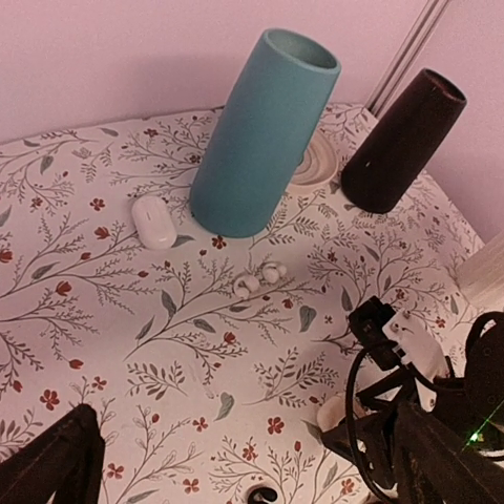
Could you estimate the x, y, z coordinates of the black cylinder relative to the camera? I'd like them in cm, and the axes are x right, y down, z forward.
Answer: (20.6, -14.8, 39.1)
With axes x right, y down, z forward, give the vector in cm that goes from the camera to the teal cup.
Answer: (2.5, -11.5, 25.9)
